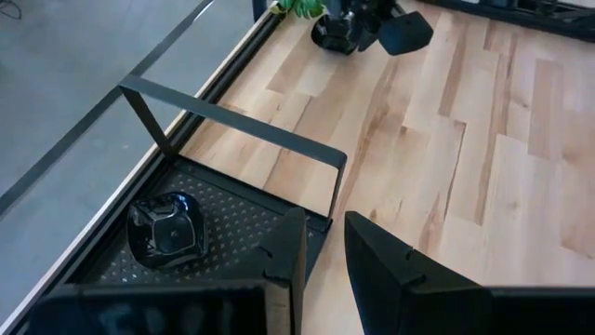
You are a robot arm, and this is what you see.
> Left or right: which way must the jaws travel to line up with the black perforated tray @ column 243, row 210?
left
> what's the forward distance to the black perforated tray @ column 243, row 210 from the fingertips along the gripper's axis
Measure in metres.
About 0.240 metres.
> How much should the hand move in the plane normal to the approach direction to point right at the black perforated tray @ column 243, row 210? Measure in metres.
Left: 0.082 metres / down: 0.120 metres.
